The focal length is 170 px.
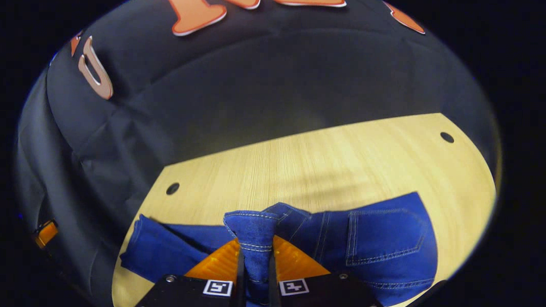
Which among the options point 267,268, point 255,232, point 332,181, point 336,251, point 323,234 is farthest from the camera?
point 332,181

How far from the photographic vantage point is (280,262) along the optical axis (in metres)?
0.083

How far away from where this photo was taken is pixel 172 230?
267 mm

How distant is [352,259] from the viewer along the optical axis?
0.126 m

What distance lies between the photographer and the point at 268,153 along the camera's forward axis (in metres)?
0.433

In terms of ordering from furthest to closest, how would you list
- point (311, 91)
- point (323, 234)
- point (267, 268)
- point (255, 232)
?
point (311, 91)
point (323, 234)
point (255, 232)
point (267, 268)

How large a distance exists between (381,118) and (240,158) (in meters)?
0.452

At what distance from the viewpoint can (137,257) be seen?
19.8 centimetres

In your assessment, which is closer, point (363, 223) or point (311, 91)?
point (363, 223)

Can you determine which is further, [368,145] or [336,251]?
[368,145]

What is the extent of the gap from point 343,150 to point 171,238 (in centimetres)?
43.0

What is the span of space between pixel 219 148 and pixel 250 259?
45.8 centimetres

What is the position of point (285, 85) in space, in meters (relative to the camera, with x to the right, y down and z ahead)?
(0.033, -0.182, 0.355)

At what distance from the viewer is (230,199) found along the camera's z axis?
33.5cm

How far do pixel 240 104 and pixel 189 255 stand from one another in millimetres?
393

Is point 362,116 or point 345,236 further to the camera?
point 362,116

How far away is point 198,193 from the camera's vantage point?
0.381 meters

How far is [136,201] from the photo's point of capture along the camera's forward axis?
520 mm

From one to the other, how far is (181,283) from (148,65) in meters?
0.474

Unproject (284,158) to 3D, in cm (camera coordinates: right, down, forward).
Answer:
(2.8, 1.3, 39.6)

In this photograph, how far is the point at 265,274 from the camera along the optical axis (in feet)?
0.249

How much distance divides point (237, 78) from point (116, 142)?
0.527 m

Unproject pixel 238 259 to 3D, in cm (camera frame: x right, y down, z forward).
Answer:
(-2.1, 7.8, 8.5)
